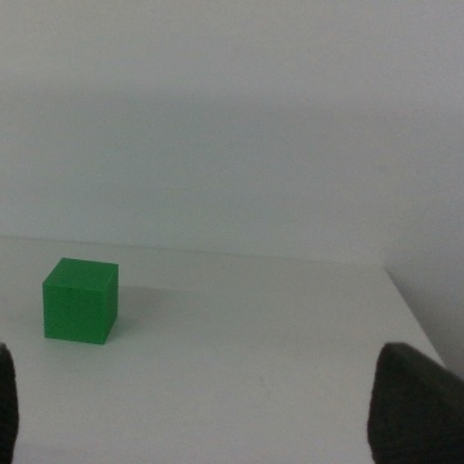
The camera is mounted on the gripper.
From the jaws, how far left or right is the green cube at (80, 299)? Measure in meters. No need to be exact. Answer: Left by 0.07 m.
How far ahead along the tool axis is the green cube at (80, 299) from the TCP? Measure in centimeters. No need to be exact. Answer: 32 cm.
